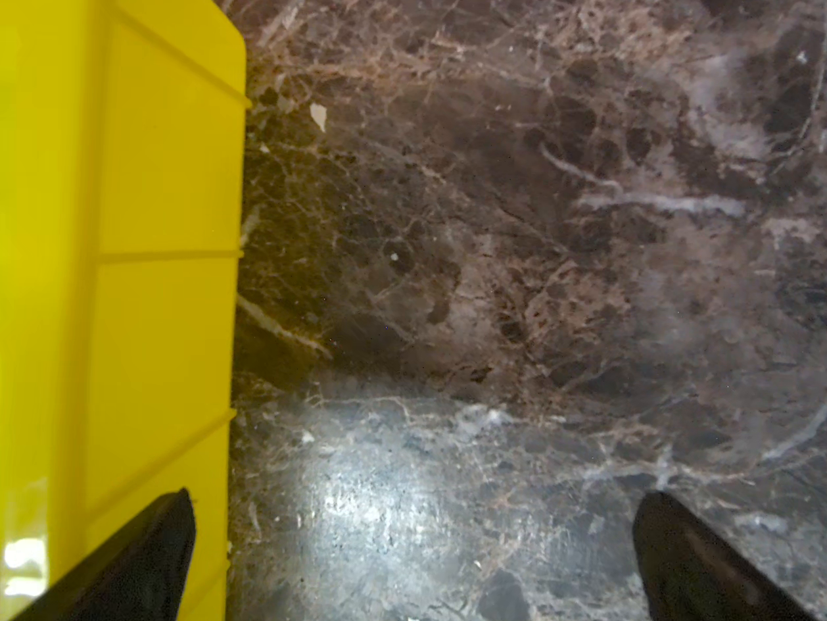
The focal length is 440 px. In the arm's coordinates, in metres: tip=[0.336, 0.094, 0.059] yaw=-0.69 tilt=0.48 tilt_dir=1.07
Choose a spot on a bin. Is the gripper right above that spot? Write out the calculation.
Bin: pixel (71, 172)
Going straight down, the gripper lands at: (419, 436)
Offset right in the picture ≈ -0.050 m
Offset up in the picture ≈ 0.065 m
Picture right, in the arm's axes = (cos(yaw), sin(yaw)) = (cos(-0.69), sin(-0.69)) = (0.771, -0.637)
Picture up, in the arm's axes = (-sin(yaw), cos(yaw)) = (0.637, 0.771)
Move = offset right × picture right + offset up × picture up = -0.050 × (0.771, -0.637) + 0.065 × (0.637, 0.771) = (0.003, 0.082) m
Target = tip + move = (0.336, 0.094) + (0.003, 0.082) = (0.339, 0.176) m
Length of the move = √(0.003² + 0.082²) = 0.082 m
Lined up (within 0.02 m)? 0.082 ≥ 0.02, so no
